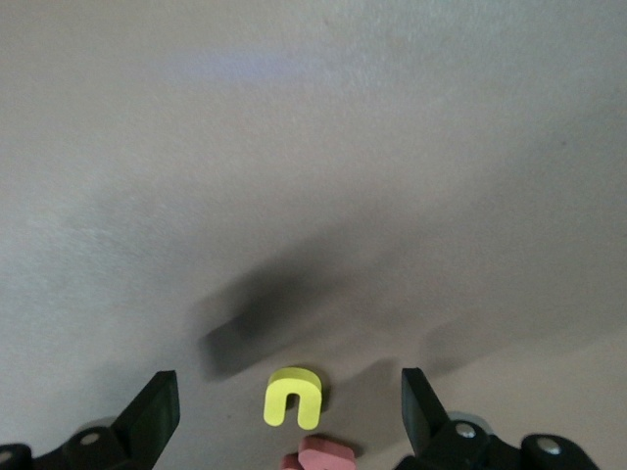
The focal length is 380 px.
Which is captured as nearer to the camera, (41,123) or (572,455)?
(572,455)

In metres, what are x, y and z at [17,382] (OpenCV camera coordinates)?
(-0.131, 0.064, 0.165)

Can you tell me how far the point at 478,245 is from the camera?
14.6cm

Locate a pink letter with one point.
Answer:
(319, 456)

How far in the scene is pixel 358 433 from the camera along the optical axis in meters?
0.169

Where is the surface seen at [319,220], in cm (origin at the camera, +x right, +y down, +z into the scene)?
(0.2, -0.6, 14.5)

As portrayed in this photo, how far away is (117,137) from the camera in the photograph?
138 mm

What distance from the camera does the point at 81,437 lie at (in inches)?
4.01

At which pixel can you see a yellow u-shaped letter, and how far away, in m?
[293, 385], 0.155 m

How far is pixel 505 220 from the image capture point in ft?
0.472

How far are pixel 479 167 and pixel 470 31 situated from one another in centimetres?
4.6

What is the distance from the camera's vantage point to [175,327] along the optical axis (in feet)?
0.515

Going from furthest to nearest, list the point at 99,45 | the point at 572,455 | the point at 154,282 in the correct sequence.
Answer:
1. the point at 154,282
2. the point at 99,45
3. the point at 572,455

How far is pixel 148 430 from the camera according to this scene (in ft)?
0.398

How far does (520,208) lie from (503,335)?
5.3cm

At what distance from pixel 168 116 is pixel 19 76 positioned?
54mm

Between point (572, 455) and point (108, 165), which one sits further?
point (108, 165)

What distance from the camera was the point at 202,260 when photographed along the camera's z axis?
150 mm

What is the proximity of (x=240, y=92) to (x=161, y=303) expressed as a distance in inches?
3.49
